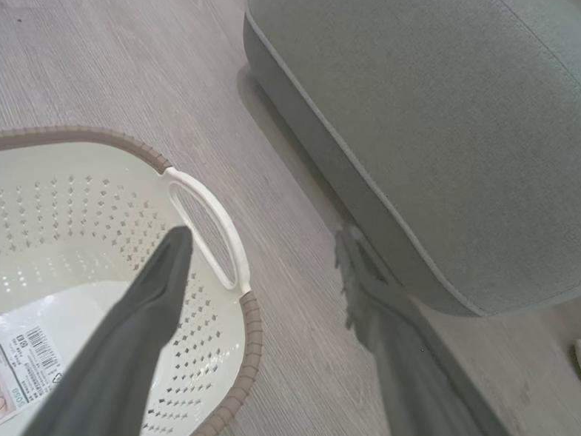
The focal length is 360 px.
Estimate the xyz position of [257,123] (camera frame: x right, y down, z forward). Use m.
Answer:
(-0.056, -0.158, 0.594)

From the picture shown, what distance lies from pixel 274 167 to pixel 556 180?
1.169 feet

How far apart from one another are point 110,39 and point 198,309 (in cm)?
45.3

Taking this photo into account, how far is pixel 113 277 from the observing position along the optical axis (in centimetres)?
35.9

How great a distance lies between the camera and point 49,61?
0.446 m

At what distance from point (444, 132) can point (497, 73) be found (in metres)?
0.073

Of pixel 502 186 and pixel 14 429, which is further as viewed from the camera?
pixel 502 186

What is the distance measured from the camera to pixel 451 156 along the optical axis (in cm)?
39.2

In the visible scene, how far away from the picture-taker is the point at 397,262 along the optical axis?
1.644ft

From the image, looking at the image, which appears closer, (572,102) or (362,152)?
(572,102)

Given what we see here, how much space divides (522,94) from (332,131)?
21.8 centimetres

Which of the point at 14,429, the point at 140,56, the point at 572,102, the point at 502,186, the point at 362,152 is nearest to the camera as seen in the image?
the point at 14,429

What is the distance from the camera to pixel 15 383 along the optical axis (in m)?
0.287

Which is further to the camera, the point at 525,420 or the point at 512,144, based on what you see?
the point at 525,420

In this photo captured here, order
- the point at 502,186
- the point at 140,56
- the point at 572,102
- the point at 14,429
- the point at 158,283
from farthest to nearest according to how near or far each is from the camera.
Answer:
the point at 140,56, the point at 502,186, the point at 572,102, the point at 14,429, the point at 158,283

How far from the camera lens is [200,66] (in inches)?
23.22

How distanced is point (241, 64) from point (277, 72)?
168mm

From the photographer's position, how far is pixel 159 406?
11.69 inches

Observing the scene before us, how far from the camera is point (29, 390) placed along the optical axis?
290 mm

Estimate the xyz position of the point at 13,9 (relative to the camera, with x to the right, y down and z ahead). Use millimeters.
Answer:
(-386, -290, 454)

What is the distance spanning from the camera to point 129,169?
28.9 centimetres

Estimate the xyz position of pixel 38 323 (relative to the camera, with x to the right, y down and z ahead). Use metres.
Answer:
(-0.224, 0.094, 0.312)

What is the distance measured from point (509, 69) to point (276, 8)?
0.995ft
